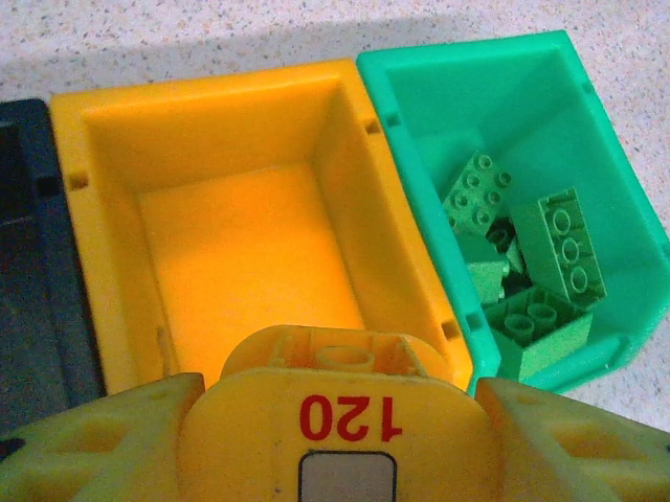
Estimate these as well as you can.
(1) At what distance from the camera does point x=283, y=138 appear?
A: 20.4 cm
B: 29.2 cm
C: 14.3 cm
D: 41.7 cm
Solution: A
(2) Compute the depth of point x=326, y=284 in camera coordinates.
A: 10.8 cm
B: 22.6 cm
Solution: B
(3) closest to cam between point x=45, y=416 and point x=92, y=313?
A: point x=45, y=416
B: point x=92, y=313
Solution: B
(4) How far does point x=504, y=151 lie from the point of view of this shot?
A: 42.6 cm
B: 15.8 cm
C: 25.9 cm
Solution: C
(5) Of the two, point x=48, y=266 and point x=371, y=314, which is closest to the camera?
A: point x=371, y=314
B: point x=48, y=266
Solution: B
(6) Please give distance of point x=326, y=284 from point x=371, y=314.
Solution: 3.1 cm
